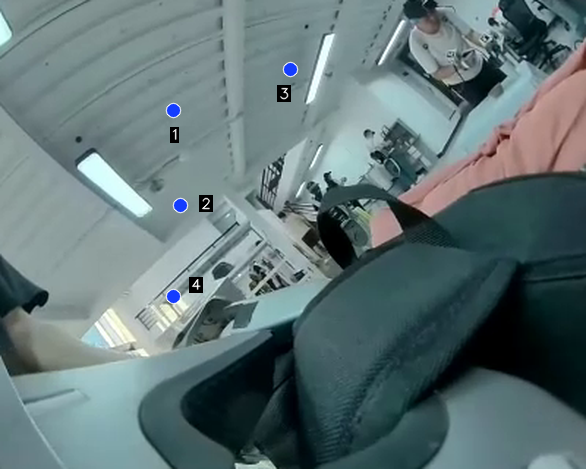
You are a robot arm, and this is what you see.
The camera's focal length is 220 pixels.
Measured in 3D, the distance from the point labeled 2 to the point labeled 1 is 6 feet.
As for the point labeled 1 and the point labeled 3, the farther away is the point labeled 3.
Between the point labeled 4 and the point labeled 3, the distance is 14 feet.
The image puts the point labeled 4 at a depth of 11 feet.
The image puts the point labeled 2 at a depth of 12 feet.
